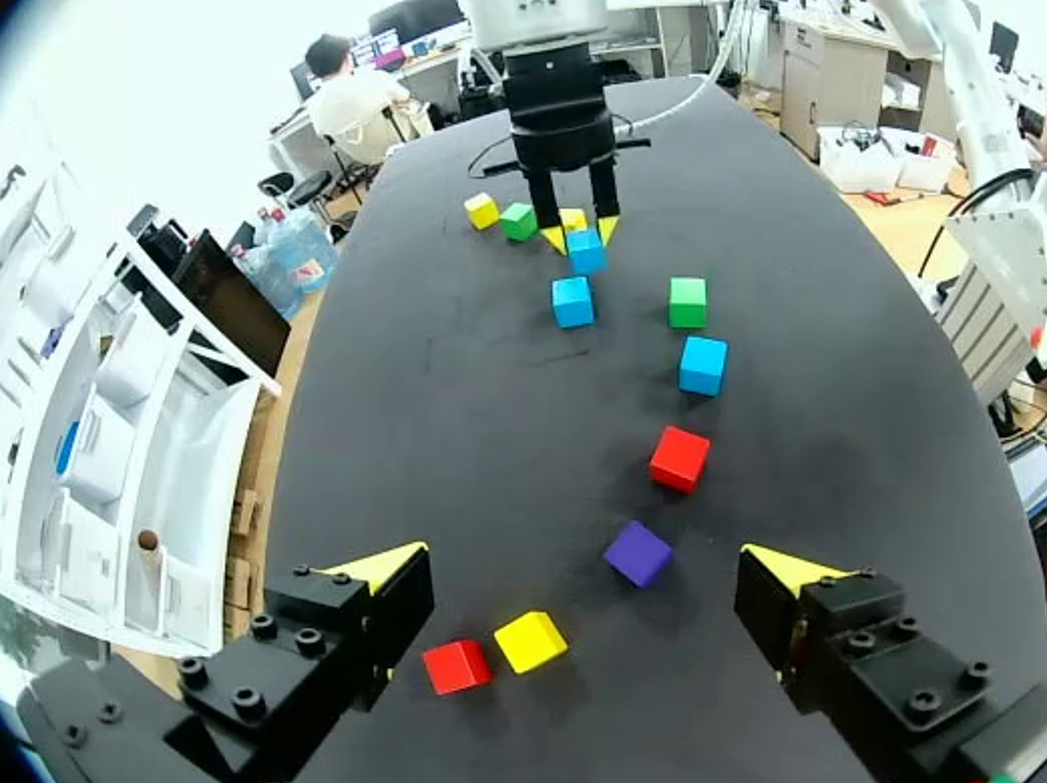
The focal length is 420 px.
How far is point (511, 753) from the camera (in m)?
0.201
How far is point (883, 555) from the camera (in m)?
0.223
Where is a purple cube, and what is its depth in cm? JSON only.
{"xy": [636, 553], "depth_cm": 23.6}
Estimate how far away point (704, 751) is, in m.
0.185
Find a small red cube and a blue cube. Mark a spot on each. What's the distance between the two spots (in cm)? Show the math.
Small red cube: at (680, 448), depth ~ 26.5 cm
Blue cube: at (704, 358), depth ~ 29.7 cm
Gap in the image plane ~ 6.6 cm
Depth gap = 29.7 - 26.5 = 3.2 cm
Straight-line distance = sqrt(gap in the image plane**2 + depth gap**2) = sqrt(6.6**2 + 3.2**2) = 7.3 cm
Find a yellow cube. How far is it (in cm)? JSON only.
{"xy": [529, 639], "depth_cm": 21.9}
